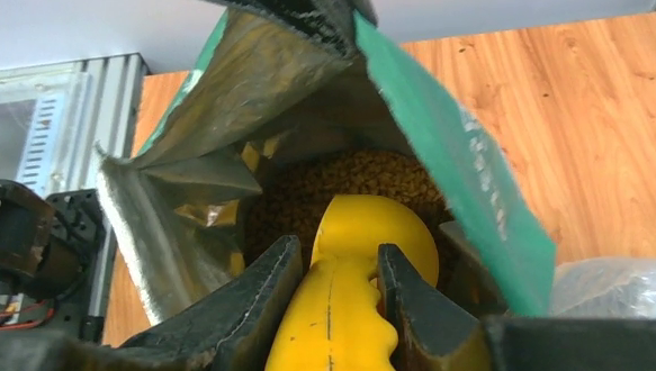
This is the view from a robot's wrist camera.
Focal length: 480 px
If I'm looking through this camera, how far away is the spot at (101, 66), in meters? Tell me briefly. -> The spot at (101, 66) lies at roughly 0.675 m from the camera.
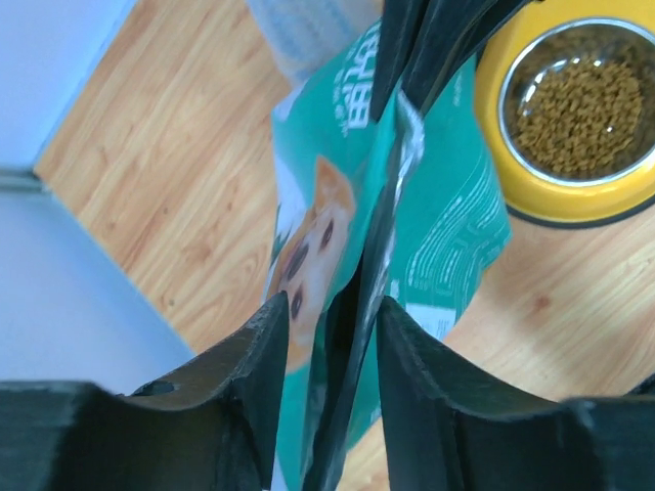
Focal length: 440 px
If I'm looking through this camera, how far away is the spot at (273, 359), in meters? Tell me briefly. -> The spot at (273, 359) lies at roughly 0.109 m from the camera.
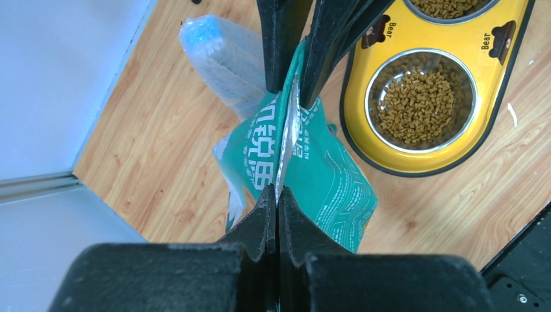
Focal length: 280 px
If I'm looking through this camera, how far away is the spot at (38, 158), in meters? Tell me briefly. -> The spot at (38, 158) lies at roughly 0.544 m from the camera.
